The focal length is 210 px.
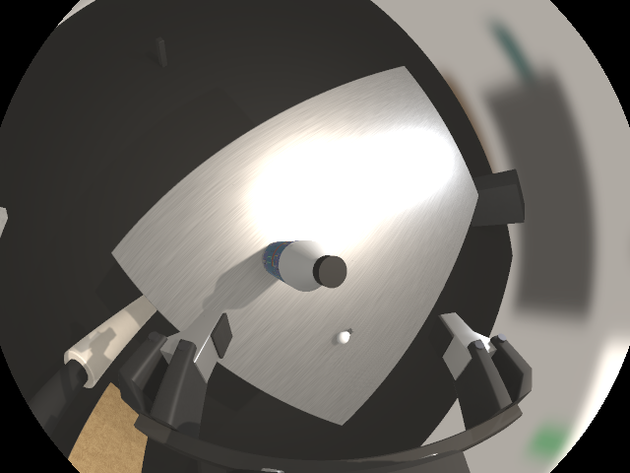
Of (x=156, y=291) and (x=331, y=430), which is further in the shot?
(x=331, y=430)

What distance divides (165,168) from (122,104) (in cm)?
69.2

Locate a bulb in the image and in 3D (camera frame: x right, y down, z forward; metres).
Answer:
(344, 336), at (0.060, 0.205, 0.389)

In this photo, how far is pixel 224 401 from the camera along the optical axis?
1.002 metres

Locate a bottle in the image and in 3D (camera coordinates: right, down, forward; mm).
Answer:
(303, 265), at (-11, 29, 207)

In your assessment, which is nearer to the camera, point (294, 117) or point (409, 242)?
point (294, 117)

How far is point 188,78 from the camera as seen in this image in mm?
962

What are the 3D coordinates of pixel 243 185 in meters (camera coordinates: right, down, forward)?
(-0.125, -0.089, 0.340)

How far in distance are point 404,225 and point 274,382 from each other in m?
0.481

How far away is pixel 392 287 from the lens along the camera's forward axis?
0.479 m

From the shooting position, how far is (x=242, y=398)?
3.469 ft

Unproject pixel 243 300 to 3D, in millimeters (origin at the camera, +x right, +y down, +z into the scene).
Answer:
(-123, 110, 333)

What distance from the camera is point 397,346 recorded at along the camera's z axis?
48.9cm

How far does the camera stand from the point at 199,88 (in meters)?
1.005

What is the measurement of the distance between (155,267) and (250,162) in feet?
0.819

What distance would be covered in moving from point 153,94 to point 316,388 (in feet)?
5.829

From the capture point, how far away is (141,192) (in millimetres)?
878

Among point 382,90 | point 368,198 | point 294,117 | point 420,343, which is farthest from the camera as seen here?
point 420,343

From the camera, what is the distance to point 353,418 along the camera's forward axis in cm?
143.8
